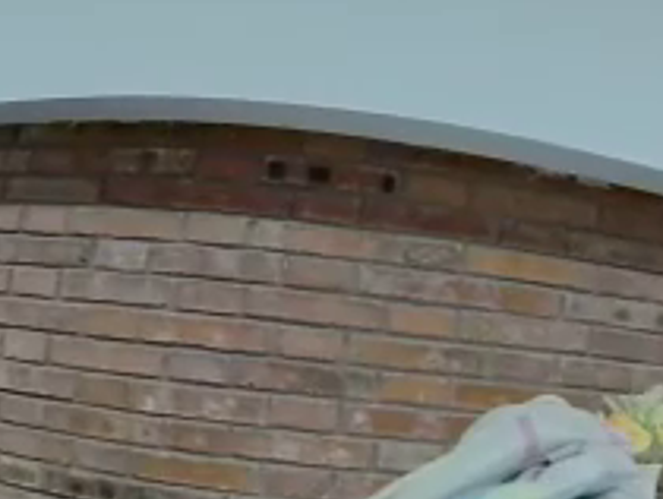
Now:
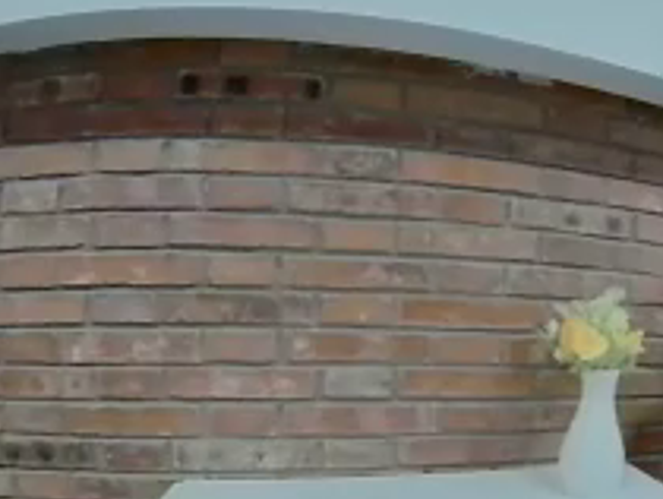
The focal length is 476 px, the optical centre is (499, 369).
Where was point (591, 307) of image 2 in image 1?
[638, 402]
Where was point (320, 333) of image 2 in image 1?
[379, 408]
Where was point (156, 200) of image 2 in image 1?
[237, 272]
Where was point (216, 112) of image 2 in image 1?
[298, 197]
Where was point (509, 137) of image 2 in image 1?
[566, 235]
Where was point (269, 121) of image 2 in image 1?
[347, 210]
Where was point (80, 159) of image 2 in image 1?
[170, 227]
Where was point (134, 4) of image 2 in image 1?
[230, 95]
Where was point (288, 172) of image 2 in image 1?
[361, 258]
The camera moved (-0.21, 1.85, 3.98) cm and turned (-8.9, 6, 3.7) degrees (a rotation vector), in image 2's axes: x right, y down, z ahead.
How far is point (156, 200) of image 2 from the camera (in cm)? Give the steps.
In image 1: (237, 272)
Lens distortion: too large to triangulate
Estimated depth: about 62.2 cm
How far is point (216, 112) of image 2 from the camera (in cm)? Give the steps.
In image 1: (298, 197)
Lens distortion: too large to triangulate
Estimated depth: about 62.7 cm
